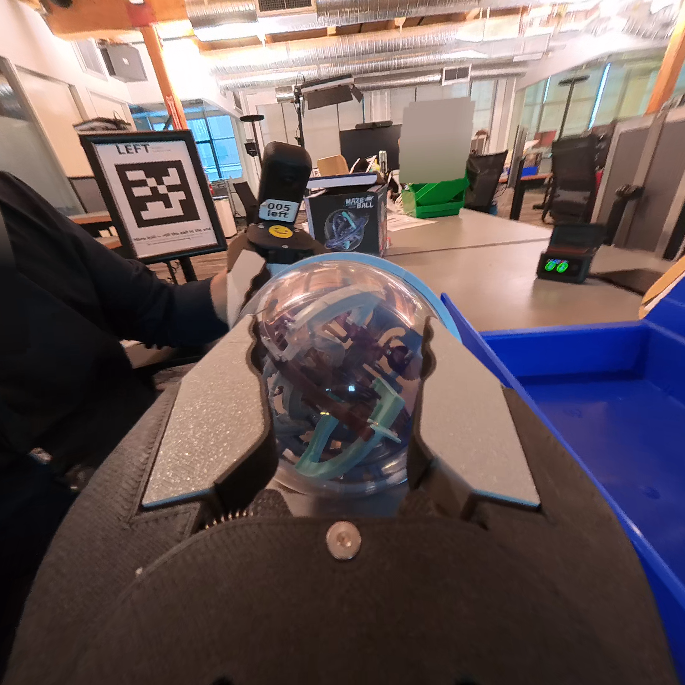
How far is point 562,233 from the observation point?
0.527 meters

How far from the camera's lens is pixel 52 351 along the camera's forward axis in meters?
0.299

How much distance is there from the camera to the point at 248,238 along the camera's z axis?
0.299 metres

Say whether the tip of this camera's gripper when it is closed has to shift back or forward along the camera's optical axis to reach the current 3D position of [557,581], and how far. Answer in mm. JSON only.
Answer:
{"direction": "back", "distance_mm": 105}

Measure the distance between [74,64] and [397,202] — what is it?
224.44 inches

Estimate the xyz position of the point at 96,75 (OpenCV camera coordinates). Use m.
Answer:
(-3.805, -4.119, 4.439)

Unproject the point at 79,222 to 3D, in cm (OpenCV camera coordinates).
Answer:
(-162.4, -74.3, 177.4)

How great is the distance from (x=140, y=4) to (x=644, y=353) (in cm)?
621.8

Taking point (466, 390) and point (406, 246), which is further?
point (406, 246)

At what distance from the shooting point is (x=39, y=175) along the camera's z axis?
351.9 centimetres

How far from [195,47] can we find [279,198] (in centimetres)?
690.5

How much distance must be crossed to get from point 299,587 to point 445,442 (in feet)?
0.145

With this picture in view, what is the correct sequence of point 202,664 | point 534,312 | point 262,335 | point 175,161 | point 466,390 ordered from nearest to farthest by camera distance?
point 202,664
point 466,390
point 262,335
point 534,312
point 175,161

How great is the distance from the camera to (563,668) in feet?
0.123

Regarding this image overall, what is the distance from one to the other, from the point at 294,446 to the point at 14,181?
18.22 inches

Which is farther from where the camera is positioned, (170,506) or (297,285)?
(297,285)

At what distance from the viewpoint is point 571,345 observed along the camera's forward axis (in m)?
0.289

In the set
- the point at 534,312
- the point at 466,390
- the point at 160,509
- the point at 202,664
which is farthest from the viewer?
the point at 534,312

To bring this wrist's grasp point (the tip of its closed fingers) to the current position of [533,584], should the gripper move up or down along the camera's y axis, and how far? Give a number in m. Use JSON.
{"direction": "down", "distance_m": 0.052}

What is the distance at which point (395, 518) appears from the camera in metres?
0.053

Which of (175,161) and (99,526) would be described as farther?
(175,161)

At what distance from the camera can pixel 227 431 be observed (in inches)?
2.90

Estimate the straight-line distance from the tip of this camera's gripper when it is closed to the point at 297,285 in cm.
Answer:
3.1

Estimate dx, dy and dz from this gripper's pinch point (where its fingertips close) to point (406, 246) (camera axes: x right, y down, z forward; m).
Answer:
(0.191, -0.270, 0.699)

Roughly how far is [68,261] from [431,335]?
17.81 inches

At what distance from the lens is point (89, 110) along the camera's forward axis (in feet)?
14.044

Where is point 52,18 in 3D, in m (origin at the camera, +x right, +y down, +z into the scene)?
(-3.720, -4.164, 3.688)
